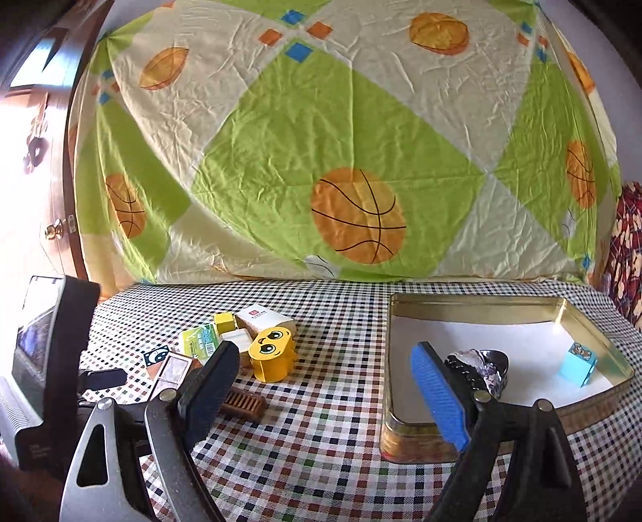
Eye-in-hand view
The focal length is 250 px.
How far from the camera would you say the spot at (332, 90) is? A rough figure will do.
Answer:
32 centimeters
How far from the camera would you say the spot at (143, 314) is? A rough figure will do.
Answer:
37 centimeters
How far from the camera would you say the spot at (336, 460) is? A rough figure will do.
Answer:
15 centimeters
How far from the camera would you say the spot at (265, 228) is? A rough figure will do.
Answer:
41 centimeters
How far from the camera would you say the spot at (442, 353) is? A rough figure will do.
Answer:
24 centimeters
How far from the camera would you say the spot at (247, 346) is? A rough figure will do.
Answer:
26 centimeters
